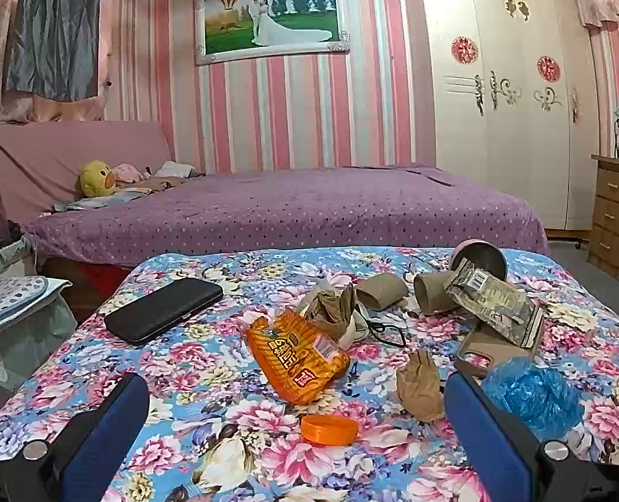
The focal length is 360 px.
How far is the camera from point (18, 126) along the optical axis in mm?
1265

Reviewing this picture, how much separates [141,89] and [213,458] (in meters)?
3.28

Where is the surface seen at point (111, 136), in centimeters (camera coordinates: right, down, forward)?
(-136.6, -82.7, 215.2)

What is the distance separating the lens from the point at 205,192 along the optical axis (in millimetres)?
1696

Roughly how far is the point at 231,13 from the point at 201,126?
3.628ft

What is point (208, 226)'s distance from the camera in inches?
45.33

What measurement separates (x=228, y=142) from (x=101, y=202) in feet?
5.37

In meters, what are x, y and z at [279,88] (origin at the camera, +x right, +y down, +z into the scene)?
(-0.243, -1.397, 2.860)

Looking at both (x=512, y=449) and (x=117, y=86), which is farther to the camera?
(x=117, y=86)

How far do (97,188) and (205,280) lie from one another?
163.7 cm

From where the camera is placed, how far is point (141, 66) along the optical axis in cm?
265.7

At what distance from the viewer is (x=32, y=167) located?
1.37 m

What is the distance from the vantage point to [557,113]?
2.18 metres

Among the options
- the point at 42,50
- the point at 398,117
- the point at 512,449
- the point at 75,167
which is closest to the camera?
the point at 512,449

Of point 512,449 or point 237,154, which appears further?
point 237,154

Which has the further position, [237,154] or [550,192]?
[237,154]

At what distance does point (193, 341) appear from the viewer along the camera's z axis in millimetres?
364

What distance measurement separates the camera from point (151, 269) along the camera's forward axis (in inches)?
22.47

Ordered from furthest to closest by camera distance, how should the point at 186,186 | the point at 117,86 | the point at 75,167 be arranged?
1. the point at 117,86
2. the point at 186,186
3. the point at 75,167

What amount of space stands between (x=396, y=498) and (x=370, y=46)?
3208 mm

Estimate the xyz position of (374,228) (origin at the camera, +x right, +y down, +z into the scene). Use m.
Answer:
(0.204, -0.072, 1.124)

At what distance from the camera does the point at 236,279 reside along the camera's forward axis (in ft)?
1.68

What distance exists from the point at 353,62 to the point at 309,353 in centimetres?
302.0
